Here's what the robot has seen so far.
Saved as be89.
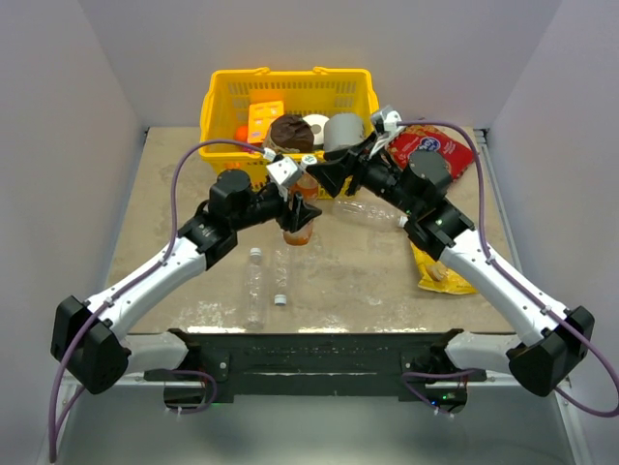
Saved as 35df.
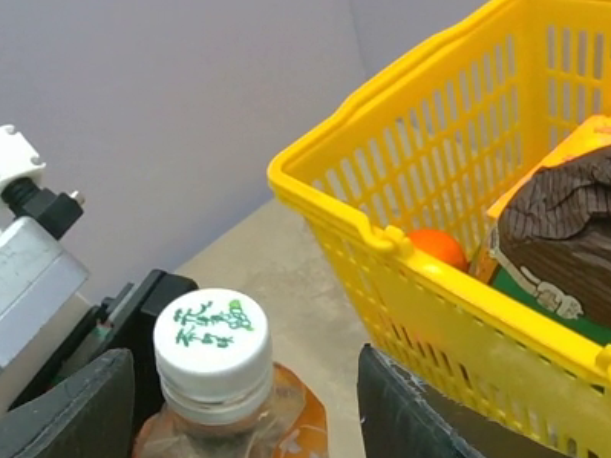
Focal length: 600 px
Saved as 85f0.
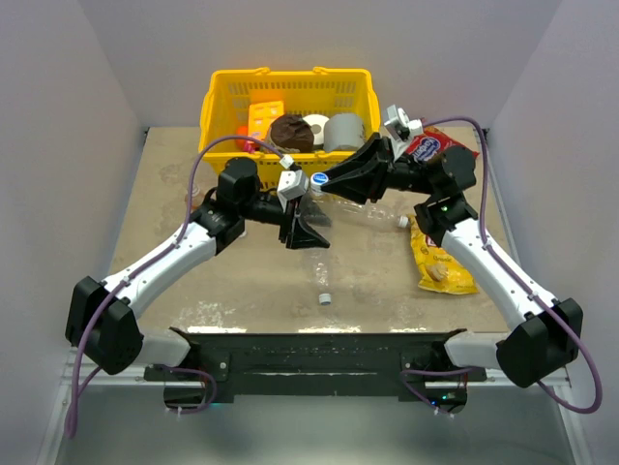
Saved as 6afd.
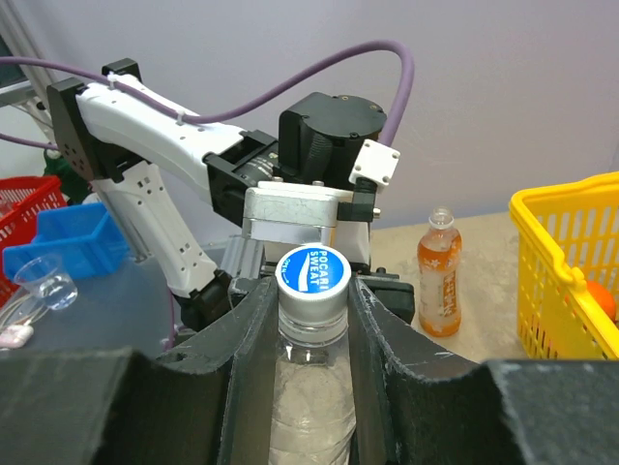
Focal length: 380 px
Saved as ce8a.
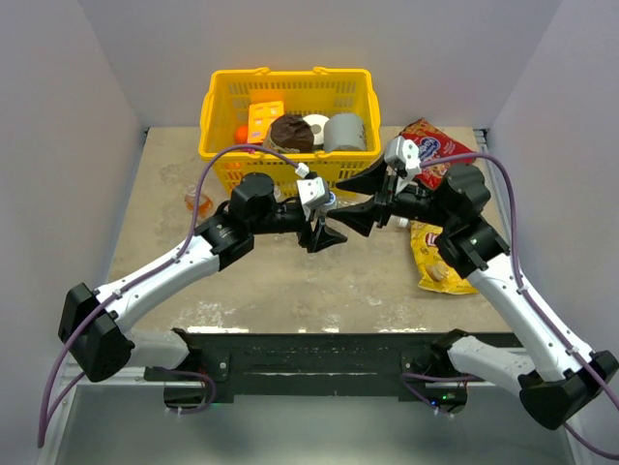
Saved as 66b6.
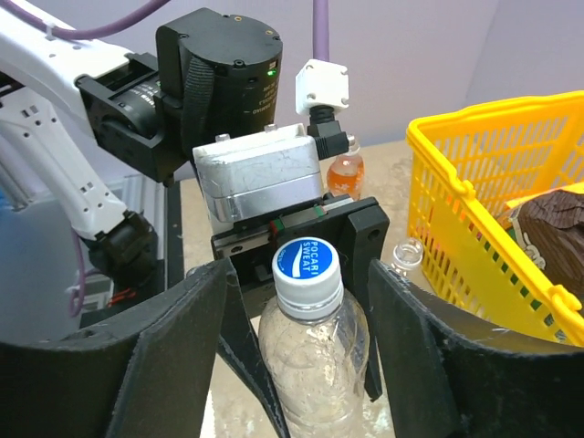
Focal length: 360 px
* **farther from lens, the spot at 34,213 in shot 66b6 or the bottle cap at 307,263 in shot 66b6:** The spot at 34,213 in shot 66b6.
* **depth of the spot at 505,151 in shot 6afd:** 75 cm.
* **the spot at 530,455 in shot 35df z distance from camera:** 8 cm.
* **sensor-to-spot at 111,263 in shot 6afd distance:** 86 cm.
